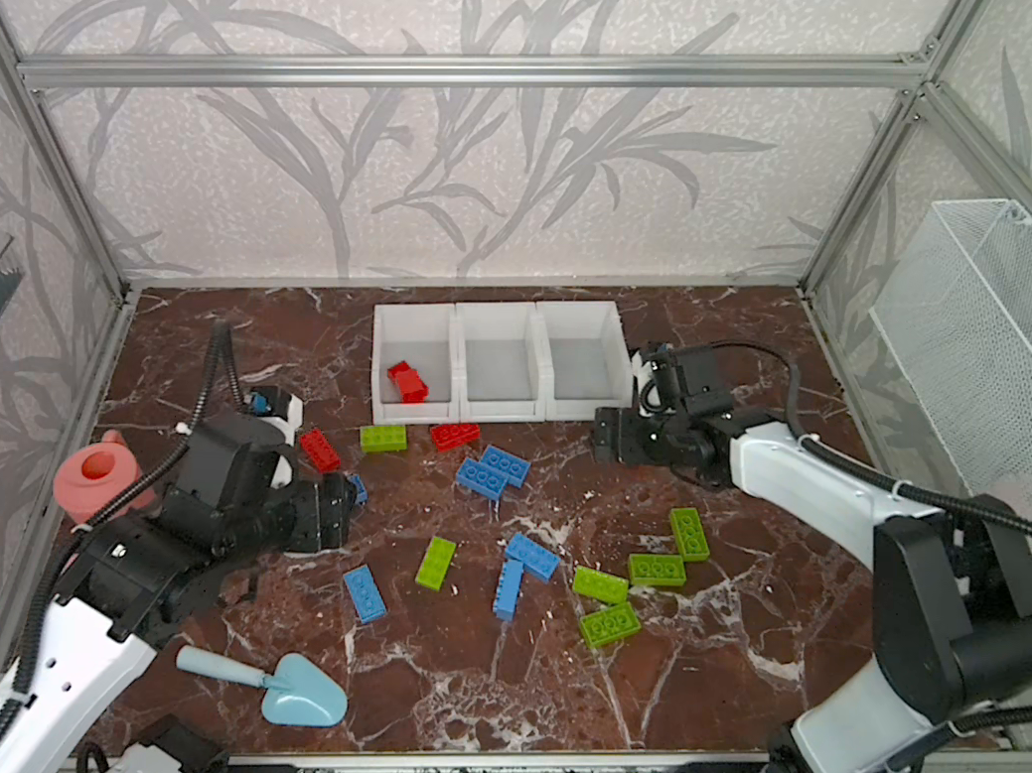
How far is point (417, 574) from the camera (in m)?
0.904
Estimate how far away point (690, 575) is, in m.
0.892
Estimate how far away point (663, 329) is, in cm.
117.3
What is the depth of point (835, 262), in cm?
120.1
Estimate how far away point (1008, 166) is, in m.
0.844
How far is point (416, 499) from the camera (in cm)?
97.6
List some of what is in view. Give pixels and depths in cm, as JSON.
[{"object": "green lego upright", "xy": [693, 547], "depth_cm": 91.6}, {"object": "green lego right flat", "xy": [645, 568], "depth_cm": 89.6}, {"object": "red lego below bins", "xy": [450, 438], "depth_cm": 102.1}, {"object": "green lego", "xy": [599, 629], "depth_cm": 85.3}, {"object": "green lego", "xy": [587, 583], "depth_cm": 89.8}, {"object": "blue lego", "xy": [362, 587], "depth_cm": 89.8}]
